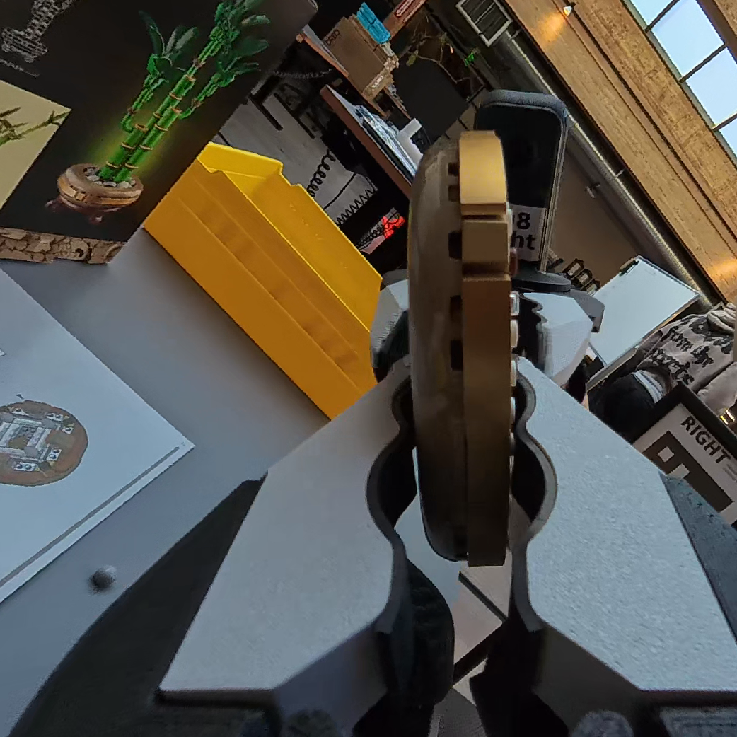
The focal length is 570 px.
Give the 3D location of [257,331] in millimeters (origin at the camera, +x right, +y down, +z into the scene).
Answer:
(-106, -32, 617)

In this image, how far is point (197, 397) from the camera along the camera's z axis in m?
0.488

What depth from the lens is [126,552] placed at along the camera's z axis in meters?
0.340

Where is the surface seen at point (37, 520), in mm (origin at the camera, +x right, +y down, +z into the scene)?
(-163, 81, 318)

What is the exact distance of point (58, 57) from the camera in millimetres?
356

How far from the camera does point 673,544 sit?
73 mm

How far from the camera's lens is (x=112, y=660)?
0.071m

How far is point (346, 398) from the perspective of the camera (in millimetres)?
609

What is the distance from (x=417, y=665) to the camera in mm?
409

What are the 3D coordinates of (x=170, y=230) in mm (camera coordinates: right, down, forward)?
(-183, -127, 611)

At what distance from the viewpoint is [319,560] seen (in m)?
0.080

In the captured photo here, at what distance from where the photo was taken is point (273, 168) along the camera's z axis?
0.758m
